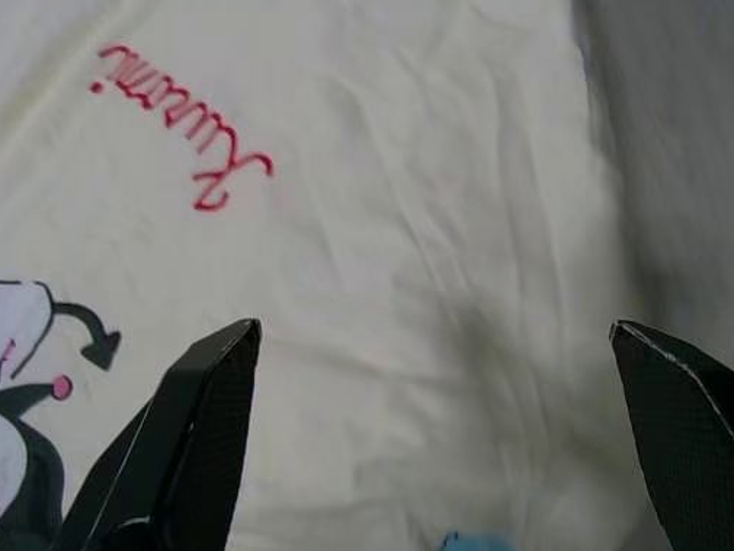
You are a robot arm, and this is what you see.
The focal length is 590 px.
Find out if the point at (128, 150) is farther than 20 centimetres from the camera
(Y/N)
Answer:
Y
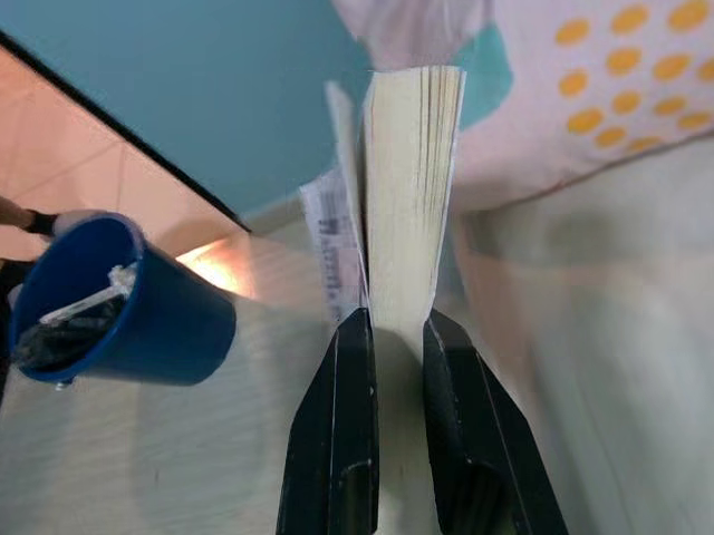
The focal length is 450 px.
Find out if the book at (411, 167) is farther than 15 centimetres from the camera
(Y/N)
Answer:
N
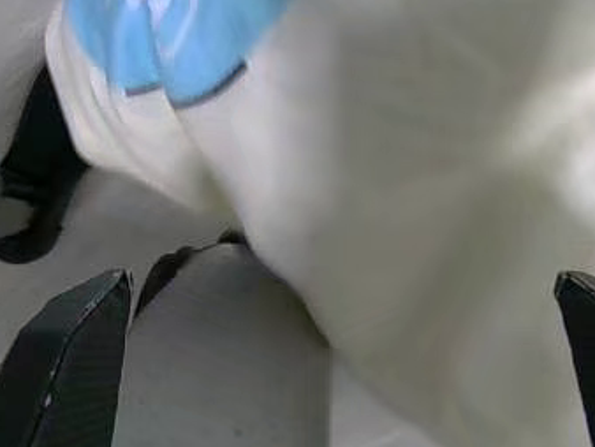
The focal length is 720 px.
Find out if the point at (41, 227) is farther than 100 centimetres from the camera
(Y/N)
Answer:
N
